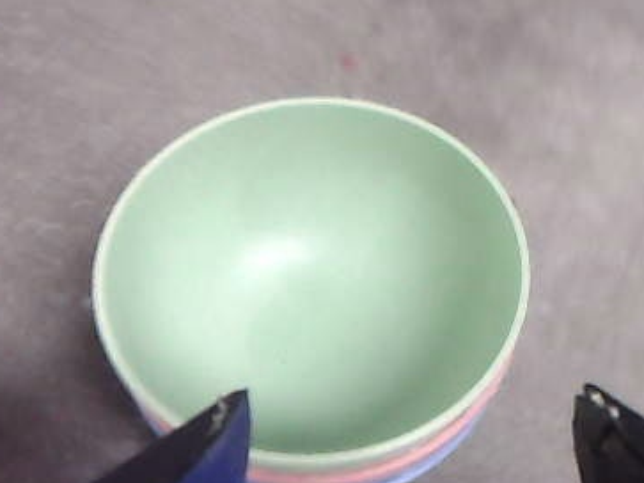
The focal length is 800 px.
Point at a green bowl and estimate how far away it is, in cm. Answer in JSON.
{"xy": [320, 254], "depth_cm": 36.2}
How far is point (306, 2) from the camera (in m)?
0.504
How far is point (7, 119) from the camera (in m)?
0.428
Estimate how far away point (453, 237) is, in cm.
33.2
